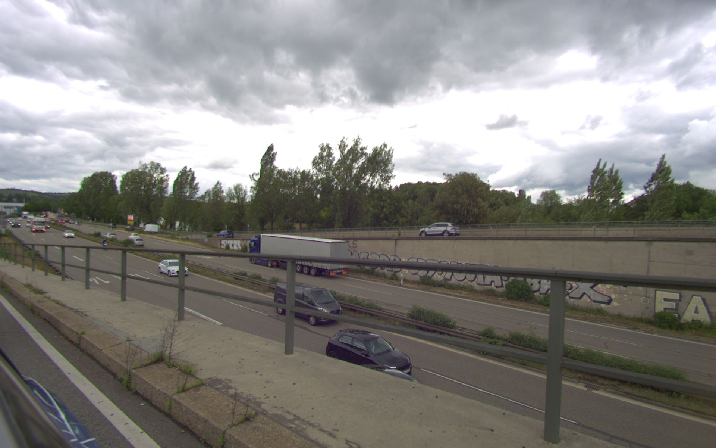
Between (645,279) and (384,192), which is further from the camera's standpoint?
(384,192)

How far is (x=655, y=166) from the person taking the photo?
34.9 meters

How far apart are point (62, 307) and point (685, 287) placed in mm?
33341

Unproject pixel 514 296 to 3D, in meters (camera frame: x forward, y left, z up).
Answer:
(31.56, -13.71, -6.12)

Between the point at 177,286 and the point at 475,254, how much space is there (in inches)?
1078

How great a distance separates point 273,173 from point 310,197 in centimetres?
949

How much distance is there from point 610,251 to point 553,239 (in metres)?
3.89

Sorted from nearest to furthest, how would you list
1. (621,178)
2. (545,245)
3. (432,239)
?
1. (545,245)
2. (432,239)
3. (621,178)

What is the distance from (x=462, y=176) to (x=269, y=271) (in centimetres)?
2676

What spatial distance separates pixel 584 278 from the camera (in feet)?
95.1

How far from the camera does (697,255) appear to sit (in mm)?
24722

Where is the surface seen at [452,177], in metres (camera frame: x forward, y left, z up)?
(47.00, -12.63, 5.55)

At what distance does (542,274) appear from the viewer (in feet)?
102

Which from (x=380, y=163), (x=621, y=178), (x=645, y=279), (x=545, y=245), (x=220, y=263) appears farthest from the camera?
(x=380, y=163)

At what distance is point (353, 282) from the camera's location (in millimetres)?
39774

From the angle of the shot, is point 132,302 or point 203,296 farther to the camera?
point 203,296

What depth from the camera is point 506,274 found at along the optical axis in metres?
32.9

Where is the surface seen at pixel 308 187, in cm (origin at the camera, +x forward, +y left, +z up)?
(6432, 767, 584)

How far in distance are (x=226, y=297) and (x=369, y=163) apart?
134ft

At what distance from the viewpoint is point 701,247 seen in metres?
24.6

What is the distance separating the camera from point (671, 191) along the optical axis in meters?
33.7

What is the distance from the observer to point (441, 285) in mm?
36698
